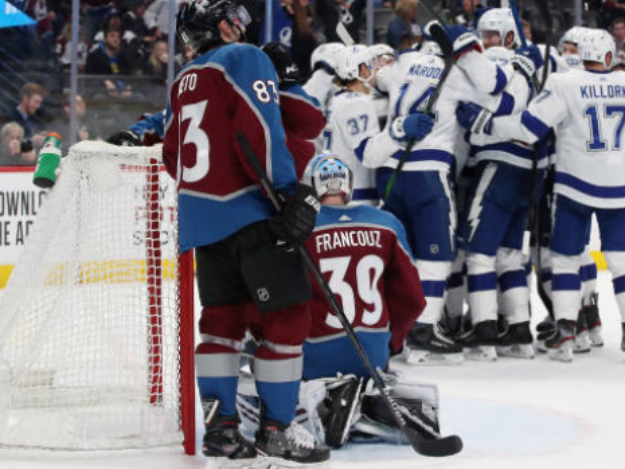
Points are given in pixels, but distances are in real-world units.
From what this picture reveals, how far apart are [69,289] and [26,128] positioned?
29.6 feet

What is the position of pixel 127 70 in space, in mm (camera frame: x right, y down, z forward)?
(-1305, -1154, 17175)

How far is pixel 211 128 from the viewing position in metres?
6.04

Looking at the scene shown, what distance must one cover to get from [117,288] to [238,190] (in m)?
1.48

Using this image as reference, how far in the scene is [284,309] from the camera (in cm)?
603

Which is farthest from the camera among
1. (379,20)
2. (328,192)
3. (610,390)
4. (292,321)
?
(379,20)

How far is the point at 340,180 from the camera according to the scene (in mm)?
7316

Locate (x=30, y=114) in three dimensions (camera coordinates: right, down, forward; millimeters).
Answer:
(-1863, -790, 16120)

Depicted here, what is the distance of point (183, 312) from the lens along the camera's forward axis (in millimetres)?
6955

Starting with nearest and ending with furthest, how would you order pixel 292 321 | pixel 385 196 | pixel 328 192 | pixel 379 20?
pixel 292 321, pixel 328 192, pixel 385 196, pixel 379 20

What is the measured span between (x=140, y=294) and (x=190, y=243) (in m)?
1.29

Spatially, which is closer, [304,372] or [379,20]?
[304,372]

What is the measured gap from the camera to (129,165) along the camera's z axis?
732cm

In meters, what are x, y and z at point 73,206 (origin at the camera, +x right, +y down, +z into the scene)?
(-0.70, -0.08, 7.16)

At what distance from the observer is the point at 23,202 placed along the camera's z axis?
50.7 feet

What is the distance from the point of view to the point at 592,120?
10.2 m

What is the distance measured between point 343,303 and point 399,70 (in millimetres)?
3719

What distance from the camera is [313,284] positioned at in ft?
24.5

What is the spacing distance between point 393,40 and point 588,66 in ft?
25.3

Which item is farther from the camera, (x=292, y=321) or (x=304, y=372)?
(x=304, y=372)

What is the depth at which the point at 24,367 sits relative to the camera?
23.1ft

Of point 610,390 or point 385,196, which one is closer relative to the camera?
point 610,390

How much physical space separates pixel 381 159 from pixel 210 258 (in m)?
4.49
